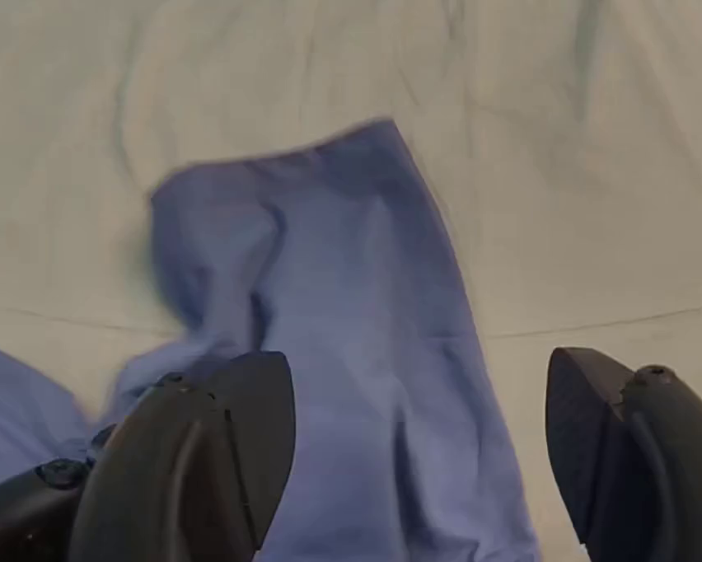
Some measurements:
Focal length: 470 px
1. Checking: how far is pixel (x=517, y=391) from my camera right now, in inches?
Approx. 7.6 in
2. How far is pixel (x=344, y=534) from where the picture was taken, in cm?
Approx. 17.7 cm
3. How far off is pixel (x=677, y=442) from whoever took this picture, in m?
Approx. 0.064 m
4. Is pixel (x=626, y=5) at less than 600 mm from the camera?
Yes
